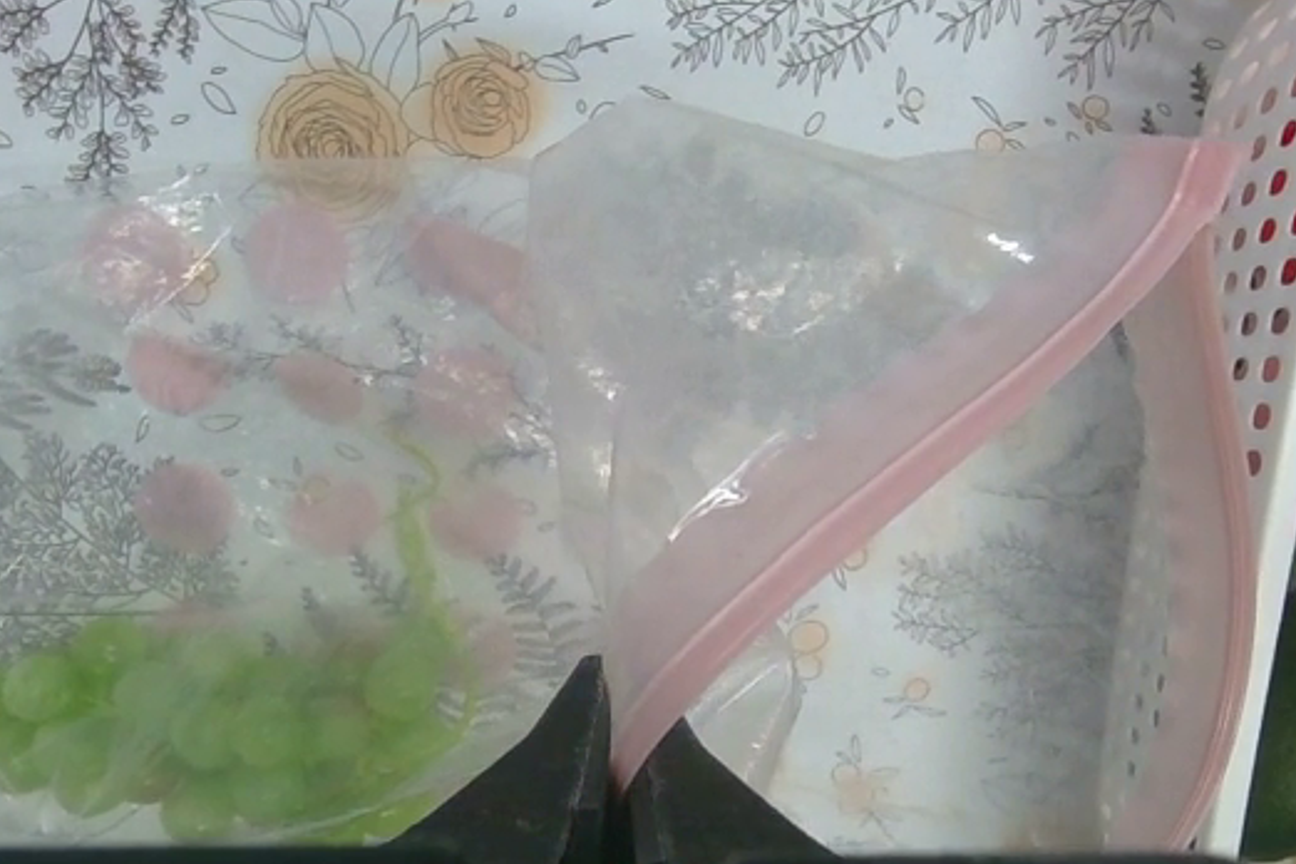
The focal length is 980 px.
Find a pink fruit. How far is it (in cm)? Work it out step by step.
Location: (182, 497)
Edges: (136, 491), (233, 523)
Apparent size = sqrt((233 - 136)^2 + (523 - 491)^2) = 102 px
Actual size: about 2.8 cm
Depth = focal length * actual size / apparent size = 980 * 2.8 / 102 = 26.9 cm
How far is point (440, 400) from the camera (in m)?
0.277
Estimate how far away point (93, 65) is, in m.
0.246
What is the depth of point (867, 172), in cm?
27.7
